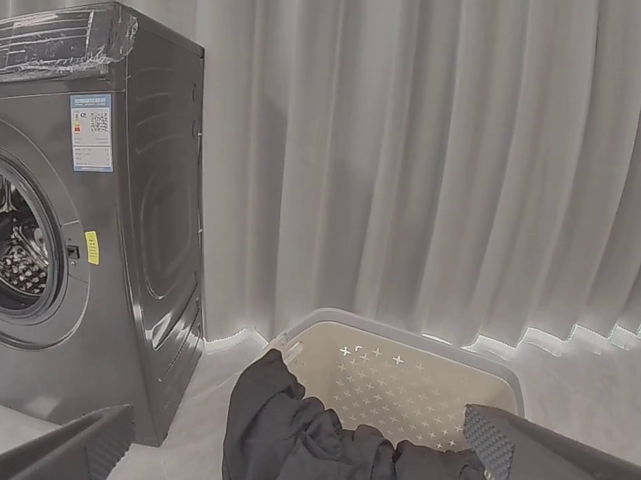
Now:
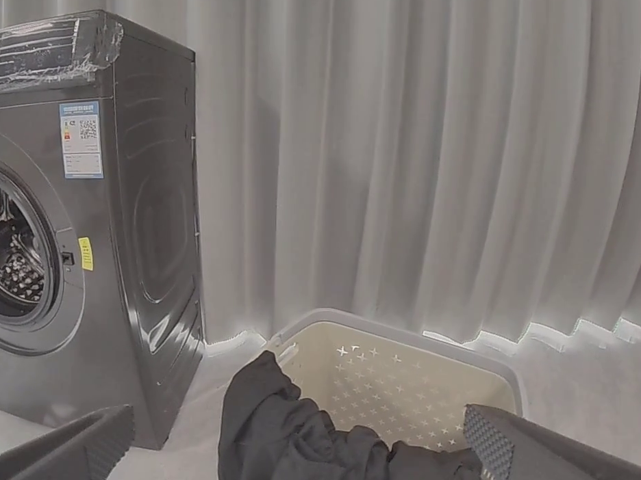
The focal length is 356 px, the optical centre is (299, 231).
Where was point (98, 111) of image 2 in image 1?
[110, 104]
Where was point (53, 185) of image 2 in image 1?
[60, 177]
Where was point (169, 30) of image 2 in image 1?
[179, 25]
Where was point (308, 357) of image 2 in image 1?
[311, 357]
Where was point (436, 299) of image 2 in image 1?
[437, 302]
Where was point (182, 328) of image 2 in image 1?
[183, 325]
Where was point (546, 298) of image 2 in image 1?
[544, 304]
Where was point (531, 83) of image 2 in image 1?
[536, 91]
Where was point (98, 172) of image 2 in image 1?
[107, 165]
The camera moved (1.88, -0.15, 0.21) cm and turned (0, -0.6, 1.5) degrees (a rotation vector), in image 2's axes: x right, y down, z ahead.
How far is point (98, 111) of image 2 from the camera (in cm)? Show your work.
Same point in image 1: (110, 104)
Lens distortion: too large to triangulate
Depth by eye ≈ 43.5 cm
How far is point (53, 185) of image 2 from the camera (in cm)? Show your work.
Same point in image 1: (60, 177)
Lens distortion: too large to triangulate
Depth by eye ≈ 47.1 cm
